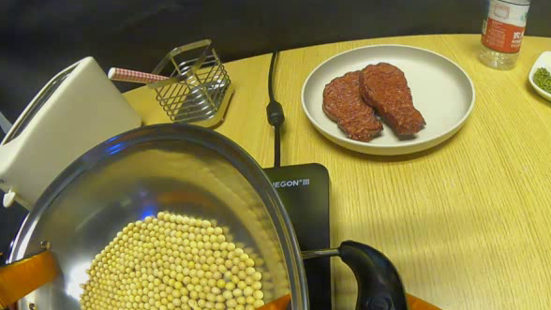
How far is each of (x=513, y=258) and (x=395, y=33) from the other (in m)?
0.451

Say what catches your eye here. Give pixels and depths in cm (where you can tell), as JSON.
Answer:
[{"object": "cooktop", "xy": [299, 193], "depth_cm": 22.8}, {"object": "black cable", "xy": [276, 116]}, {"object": "pot", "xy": [149, 179], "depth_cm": 24.1}, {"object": "water bottle", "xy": [504, 10]}]

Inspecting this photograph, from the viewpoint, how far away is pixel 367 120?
1.023ft

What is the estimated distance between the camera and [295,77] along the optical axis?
449mm

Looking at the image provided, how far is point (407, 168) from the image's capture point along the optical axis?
0.917ft

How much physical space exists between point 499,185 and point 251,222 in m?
0.231

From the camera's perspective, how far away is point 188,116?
16.15 inches

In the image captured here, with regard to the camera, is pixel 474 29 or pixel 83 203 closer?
pixel 83 203

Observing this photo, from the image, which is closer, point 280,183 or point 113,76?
point 280,183

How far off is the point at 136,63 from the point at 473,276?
0.638m

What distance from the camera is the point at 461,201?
233mm

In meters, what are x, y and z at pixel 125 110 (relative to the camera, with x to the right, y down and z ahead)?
(-0.238, -0.081, 0.424)

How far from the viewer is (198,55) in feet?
1.454

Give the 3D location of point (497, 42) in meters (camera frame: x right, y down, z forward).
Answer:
(0.291, -0.188, 0.303)

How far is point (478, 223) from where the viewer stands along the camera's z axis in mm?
212

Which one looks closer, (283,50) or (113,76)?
(113,76)

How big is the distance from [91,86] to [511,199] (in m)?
0.509

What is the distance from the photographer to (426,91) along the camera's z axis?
1.105ft
